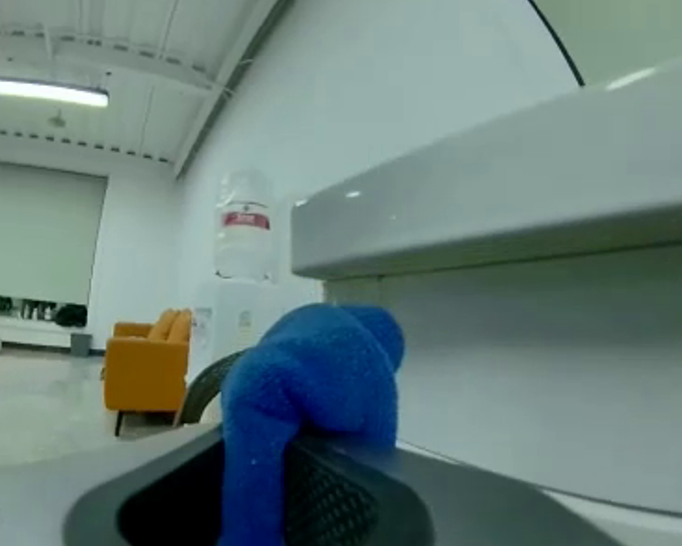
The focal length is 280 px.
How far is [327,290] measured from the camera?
0.675ft

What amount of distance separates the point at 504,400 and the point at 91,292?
4377 mm

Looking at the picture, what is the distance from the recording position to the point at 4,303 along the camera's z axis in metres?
2.025

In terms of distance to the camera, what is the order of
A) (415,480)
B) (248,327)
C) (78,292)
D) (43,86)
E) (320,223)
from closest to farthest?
(415,480) → (320,223) → (248,327) → (43,86) → (78,292)

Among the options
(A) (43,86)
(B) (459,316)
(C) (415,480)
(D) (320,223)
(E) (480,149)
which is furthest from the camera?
(A) (43,86)

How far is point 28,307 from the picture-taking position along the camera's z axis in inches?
89.42

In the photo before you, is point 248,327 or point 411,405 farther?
point 248,327

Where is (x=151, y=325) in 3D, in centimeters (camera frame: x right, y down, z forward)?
(-211.9, 61.0, 265.4)

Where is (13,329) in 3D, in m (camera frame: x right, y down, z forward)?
(-4.319, 0.763, 2.081)

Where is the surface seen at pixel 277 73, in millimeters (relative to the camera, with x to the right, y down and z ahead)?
(-329, -1291, 1575)

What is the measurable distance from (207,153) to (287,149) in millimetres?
1898

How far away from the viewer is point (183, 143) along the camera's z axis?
3.325 metres

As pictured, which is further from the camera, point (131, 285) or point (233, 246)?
point (131, 285)

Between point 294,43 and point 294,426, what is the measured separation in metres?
1.999

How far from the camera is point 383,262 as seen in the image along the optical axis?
0.145 meters

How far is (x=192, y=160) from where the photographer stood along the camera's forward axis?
3256 millimetres

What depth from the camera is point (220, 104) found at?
8.273ft

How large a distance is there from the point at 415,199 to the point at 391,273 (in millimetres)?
52

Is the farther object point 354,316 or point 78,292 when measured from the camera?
point 78,292

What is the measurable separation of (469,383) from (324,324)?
81 millimetres

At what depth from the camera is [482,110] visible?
65.3cm

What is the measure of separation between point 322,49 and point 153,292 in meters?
3.641

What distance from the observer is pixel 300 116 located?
51.02 inches
